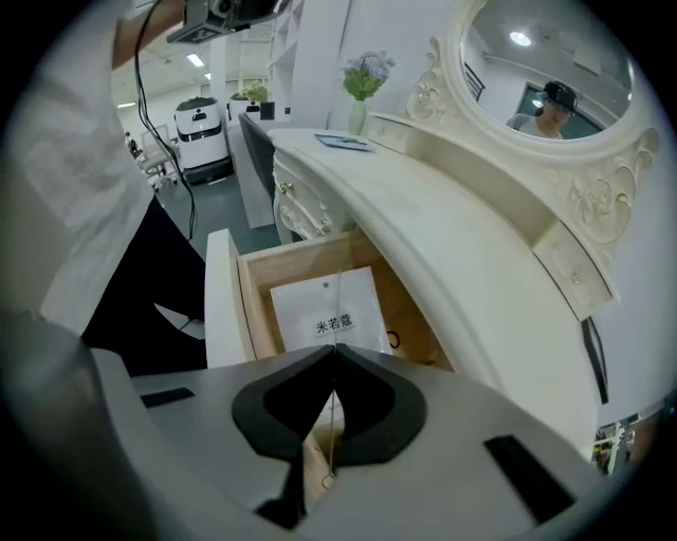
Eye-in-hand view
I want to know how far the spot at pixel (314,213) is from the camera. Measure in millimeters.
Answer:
289
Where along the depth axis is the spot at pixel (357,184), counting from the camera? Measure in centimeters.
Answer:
16.6
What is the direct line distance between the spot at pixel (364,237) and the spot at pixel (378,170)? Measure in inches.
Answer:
4.3
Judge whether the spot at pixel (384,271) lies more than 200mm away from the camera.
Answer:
Yes
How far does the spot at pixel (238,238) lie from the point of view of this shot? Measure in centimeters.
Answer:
122.6
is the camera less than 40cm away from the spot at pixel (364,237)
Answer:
Yes
